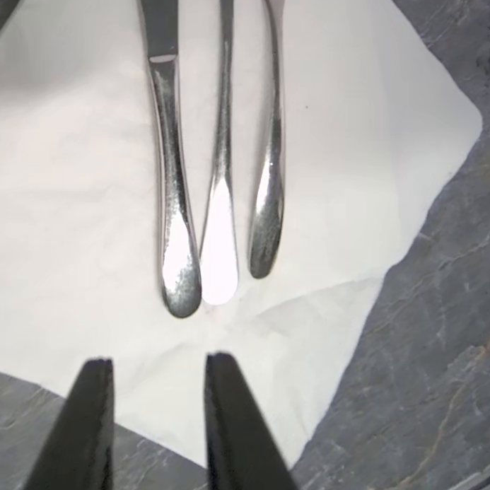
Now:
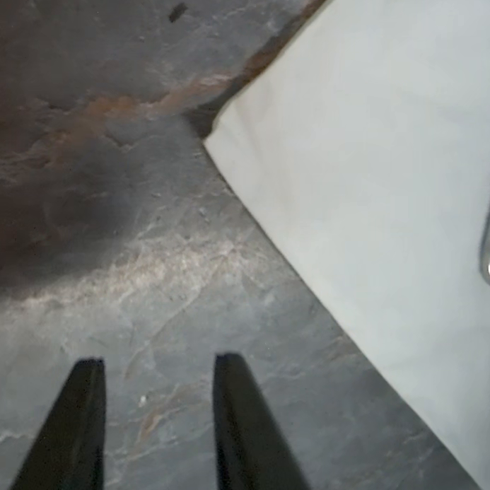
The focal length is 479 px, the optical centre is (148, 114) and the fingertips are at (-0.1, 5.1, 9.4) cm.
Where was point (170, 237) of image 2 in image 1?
out of view
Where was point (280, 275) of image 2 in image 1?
out of view
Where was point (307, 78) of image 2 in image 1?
out of view
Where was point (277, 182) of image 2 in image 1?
out of view
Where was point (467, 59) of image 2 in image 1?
[87, 148]
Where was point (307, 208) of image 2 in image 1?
out of view
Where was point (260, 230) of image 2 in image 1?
out of view
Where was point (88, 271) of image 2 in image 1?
out of view
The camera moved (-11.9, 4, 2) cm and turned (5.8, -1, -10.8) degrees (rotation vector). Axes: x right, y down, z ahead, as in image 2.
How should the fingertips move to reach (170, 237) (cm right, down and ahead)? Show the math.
Match in image 1: out of view, so can't triangulate
Depth by eye ≈ 13.2 cm
Right of the camera ≈ 0.6 cm
Down from the camera ≈ 3.2 cm
From the fingertips = (right, down, depth) − fingertips = (0.6, 3.2, 13.2) − (-0.1, 5.1, 9.4) = (0.7, -1.9, 3.8) cm
Between the fingers? no
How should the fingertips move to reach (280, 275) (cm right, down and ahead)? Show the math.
Match in image 1: out of view, so can't triangulate
Depth by eye ≈ 14.3 cm
Right of the camera ≈ 3.9 cm
Down from the camera ≈ 4.5 cm
From the fingertips = (right, down, depth) − fingertips = (3.9, 4.5, 14.3) − (-0.1, 5.1, 9.4) = (4.0, -0.6, 4.9) cm
Between the fingers? no
